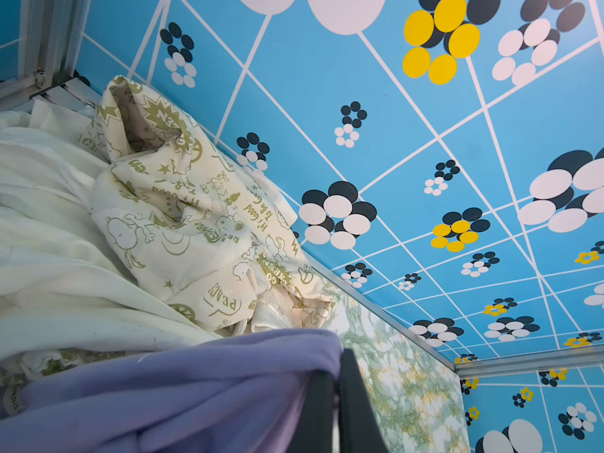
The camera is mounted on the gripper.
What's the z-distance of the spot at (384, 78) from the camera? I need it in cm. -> 32.1 cm.
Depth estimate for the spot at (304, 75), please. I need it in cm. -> 34.5 cm.
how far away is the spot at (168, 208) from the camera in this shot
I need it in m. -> 0.309 m.
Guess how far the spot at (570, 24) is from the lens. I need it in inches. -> 9.2 in.
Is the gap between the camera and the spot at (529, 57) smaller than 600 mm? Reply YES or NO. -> YES.
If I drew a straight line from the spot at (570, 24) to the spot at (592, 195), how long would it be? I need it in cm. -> 26.2 cm.
